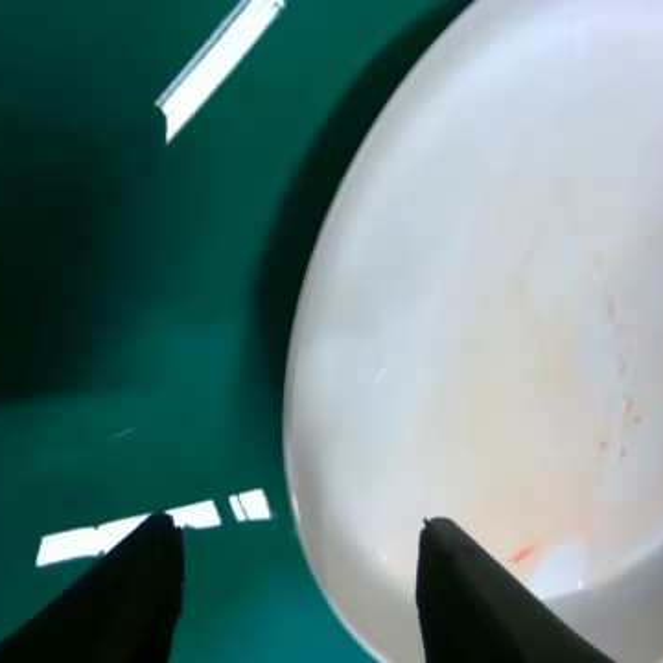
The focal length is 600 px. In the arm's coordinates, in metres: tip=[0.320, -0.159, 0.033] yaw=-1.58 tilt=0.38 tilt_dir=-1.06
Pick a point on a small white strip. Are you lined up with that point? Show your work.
Small white strip: pixel (244, 28)
Going straight down, the gripper lands at: (241, 446)
Offset right in the image ~ 0.002 m
Offset up in the image ~ 0.082 m
Image right, in the arm's axes = (cos(yaw), sin(yaw)) = (cos(-1.58), sin(-1.58)) = (-0.009, -1.000)
Image up, in the arm's axes = (-sin(yaw), cos(yaw)) = (1.000, -0.009)
Move = offset right * image right + offset up * image up = 0.002 * (-0.009, -1.000) + 0.082 * (1.000, -0.009) = (0.082, -0.003) m
Goal = tip + move = (0.320, -0.159) + (0.082, -0.003) = (0.402, -0.162) m
Distance to move = sqrt(0.082**2 + (-0.003)**2) = 0.082 m
Lined up (within 0.02 m)? 0.082 >= 0.02, so no
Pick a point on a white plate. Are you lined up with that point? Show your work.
White plate: pixel (586, 374)
Going straight down, the gripper lands at: (241, 446)
Offset right in the image ~ 0.087 m
Offset up in the image ~ 0.009 m
Image right, in the arm's axes = (cos(yaw), sin(yaw)) = (cos(-1.58), sin(-1.58)) = (-0.009, -1.000)
Image up, in the arm's axes = (-sin(yaw), cos(yaw)) = (1.000, -0.009)
Move = offset right * image right + offset up * image up = 0.087 * (-0.009, -1.000) + 0.009 * (1.000, -0.009) = (0.008, -0.087) m
Goal = tip + move = (0.320, -0.159) + (0.008, -0.087) = (0.328, -0.246) m
Distance to move = sqrt(0.008**2 + (-0.087)**2) = 0.087 m
Lined up (within 0.02 m)? 0.087 >= 0.02, so no
